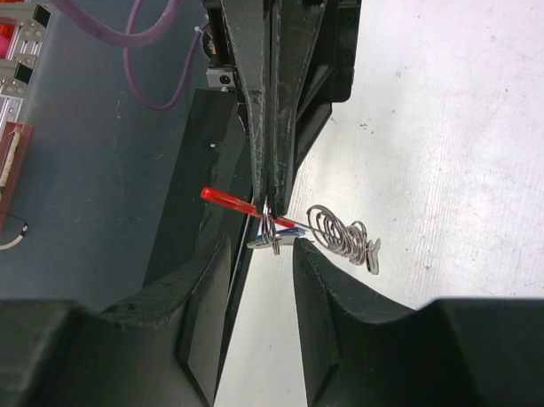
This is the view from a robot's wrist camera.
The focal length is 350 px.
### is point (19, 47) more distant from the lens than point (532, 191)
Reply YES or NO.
YES

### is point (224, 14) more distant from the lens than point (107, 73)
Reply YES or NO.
NO

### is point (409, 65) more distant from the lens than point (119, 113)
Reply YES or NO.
NO

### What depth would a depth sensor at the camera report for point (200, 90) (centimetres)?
roughly 55.2 cm

